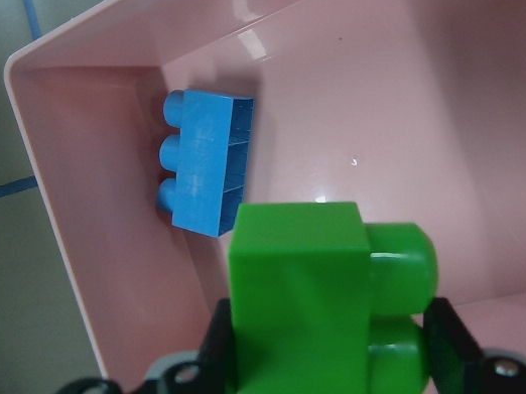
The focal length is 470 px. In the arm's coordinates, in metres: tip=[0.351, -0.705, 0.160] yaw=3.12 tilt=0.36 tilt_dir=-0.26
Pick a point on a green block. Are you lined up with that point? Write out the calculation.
Green block: pixel (305, 294)
Spot straight below the gripper: (331, 320)
Offset right in the image ≈ 0.003 m
Offset up in the image ≈ 0.020 m
Image right, in the arm's axes = (cos(yaw), sin(yaw)) = (cos(3.12), sin(3.12)) = (-1.000, 0.022)
Image up, in the arm's axes = (-sin(yaw), cos(yaw)) = (-0.022, -1.000)
Move = offset right × image right + offset up × image up = 0.003 × (-1.000, 0.022) + 0.020 × (-0.022, -1.000) = (-0.003, -0.020) m
New position = tip + move = (0.351, -0.705) + (-0.003, -0.020) = (0.348, -0.725) m
Distance to move = √((-0.003)² + (-0.020)²) = 0.02022 m
Lined up (within 0.02 m)? 0.02022 ≥ 0.02, so no
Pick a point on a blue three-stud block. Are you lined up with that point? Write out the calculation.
Blue three-stud block: pixel (207, 162)
Spot straight below the gripper: (331, 320)
Offset right in the image ≈ -0.119 m
Offset up in the image ≈ 0.048 m
Image right, in the arm's axes = (cos(yaw), sin(yaw)) = (cos(3.12), sin(3.12)) = (-1.000, 0.022)
Image up, in the arm's axes = (-sin(yaw), cos(yaw)) = (-0.022, -1.000)
Move = offset right × image right + offset up × image up = -0.119 × (-1.000, 0.022) + 0.048 × (-0.022, -1.000) = (0.118, -0.051) m
New position = tip + move = (0.351, -0.705) + (0.118, -0.051) = (0.469, -0.756) m
Distance to move = √(0.118² + (-0.051)²) = 0.129 m
Lined up (within 0.02 m)? 0.129 ≥ 0.02, so no
